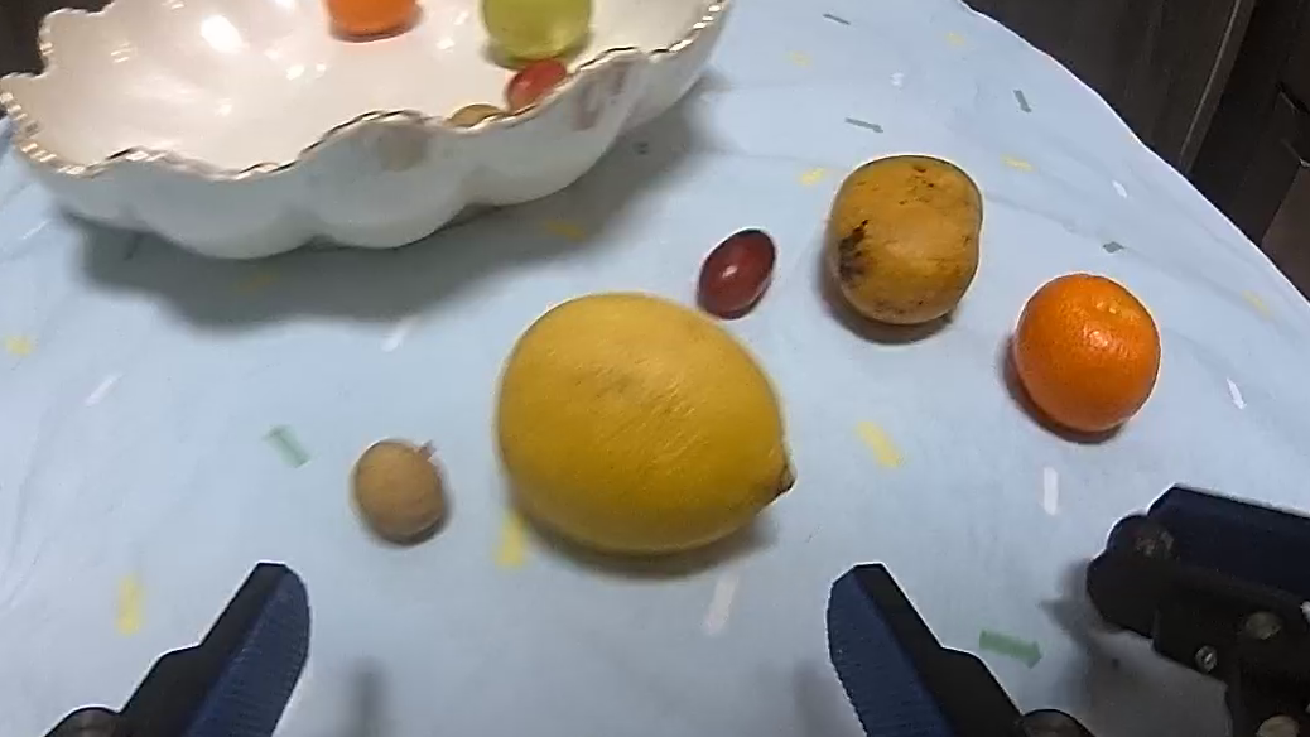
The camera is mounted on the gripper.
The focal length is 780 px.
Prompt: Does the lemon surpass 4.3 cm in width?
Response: Yep.

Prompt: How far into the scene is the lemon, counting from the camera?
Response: 14.1 cm.

